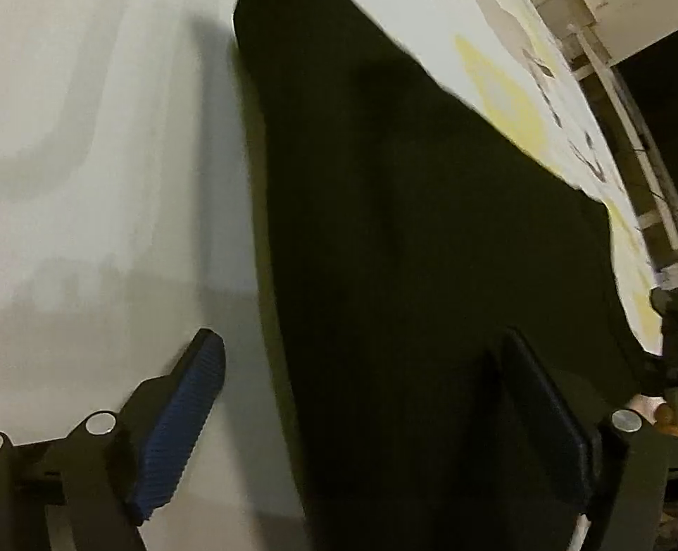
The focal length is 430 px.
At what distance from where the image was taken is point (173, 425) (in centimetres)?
8.5

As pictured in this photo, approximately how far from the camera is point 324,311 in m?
0.125

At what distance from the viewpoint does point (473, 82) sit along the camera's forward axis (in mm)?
350

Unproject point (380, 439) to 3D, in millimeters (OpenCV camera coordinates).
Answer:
(11, 47, 118)

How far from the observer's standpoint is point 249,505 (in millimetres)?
110

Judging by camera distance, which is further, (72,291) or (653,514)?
(72,291)

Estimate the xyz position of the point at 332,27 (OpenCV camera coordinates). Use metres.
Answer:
(-0.004, -0.101, 0.157)

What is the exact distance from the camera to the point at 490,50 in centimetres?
44.1

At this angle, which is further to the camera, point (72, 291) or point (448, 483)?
point (448, 483)

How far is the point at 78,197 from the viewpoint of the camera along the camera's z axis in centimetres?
10.3

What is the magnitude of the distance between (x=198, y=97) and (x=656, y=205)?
6.283ft

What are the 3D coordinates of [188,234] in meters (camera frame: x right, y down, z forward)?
(-0.046, -0.012, 0.125)

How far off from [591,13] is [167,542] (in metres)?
2.665

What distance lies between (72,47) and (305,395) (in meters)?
0.135

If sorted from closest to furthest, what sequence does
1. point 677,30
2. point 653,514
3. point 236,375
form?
point 653,514, point 236,375, point 677,30

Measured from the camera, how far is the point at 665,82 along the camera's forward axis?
4.759ft

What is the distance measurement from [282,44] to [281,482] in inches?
5.95

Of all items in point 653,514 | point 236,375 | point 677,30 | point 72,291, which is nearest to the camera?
point 653,514

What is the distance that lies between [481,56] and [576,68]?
189.0 centimetres

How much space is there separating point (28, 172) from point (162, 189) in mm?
43

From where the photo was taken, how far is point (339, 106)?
0.489ft

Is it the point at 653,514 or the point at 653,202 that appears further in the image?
the point at 653,202

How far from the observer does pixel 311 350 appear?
0.124 metres
